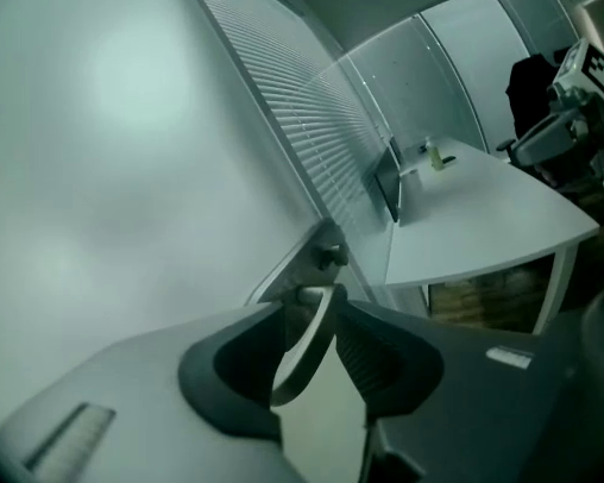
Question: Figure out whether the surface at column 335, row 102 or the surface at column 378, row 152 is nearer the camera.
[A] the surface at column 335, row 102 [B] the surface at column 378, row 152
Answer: [A] the surface at column 335, row 102

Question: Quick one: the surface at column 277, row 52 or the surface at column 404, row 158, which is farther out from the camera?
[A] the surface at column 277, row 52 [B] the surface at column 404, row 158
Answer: [B] the surface at column 404, row 158

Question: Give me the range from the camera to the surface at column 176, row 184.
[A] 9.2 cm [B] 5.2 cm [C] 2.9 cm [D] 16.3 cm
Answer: [D] 16.3 cm

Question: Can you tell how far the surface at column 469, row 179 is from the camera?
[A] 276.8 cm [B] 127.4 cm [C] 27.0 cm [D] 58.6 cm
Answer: [D] 58.6 cm

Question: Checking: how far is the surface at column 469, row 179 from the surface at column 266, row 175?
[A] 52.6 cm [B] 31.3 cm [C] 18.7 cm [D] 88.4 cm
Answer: [D] 88.4 cm

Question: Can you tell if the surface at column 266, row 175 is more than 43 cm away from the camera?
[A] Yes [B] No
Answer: [B] No

